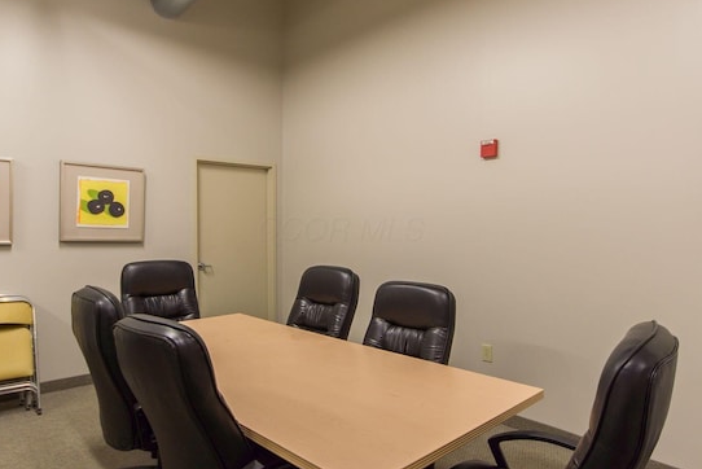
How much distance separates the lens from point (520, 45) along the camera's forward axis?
3.01 meters

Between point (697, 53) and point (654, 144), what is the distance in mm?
475

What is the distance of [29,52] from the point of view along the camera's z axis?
3.45m

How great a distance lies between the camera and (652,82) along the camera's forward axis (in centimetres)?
245

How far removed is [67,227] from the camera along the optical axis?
11.9ft

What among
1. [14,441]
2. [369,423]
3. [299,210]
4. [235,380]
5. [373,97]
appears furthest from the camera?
[299,210]

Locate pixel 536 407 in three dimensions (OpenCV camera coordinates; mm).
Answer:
(1205, 1122, 2943)

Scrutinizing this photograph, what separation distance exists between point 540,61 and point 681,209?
1.23 meters

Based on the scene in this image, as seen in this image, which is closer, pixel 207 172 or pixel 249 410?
pixel 249 410

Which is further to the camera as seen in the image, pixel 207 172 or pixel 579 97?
pixel 207 172

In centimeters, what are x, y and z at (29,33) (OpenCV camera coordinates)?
(-255, -159, 345)

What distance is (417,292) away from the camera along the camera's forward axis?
2.49 m

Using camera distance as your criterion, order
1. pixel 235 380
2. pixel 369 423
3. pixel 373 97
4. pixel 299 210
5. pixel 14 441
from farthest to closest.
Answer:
1. pixel 299 210
2. pixel 373 97
3. pixel 14 441
4. pixel 235 380
5. pixel 369 423

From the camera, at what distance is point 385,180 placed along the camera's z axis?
12.9ft

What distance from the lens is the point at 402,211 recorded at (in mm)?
3796

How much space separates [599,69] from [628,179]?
2.22 ft

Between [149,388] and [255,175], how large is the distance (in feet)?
12.6

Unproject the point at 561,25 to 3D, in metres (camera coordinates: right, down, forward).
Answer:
(1.31, -1.31, 2.80)

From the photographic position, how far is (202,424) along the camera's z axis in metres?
1.20

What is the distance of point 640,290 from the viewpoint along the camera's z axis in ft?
8.23

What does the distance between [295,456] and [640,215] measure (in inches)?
89.7

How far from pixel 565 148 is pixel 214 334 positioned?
2438mm
